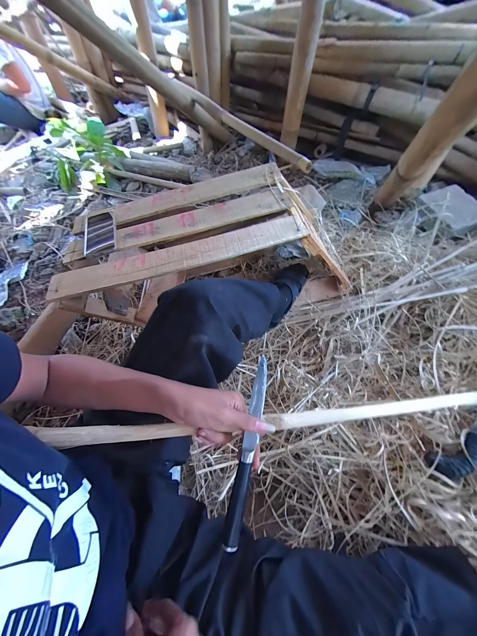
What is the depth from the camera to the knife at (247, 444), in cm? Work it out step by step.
Opposite edges: (265, 358), (228, 552)
Actual size across the line of sight ≈ 25.8 cm
Size in the image = √((265 - 228)² + (552 - 358)²) = 197 px
Focal length ≈ 220 px
Depth = focal length · actual size / size in the image = 220 · 25.8 / 197 = 28.8 cm
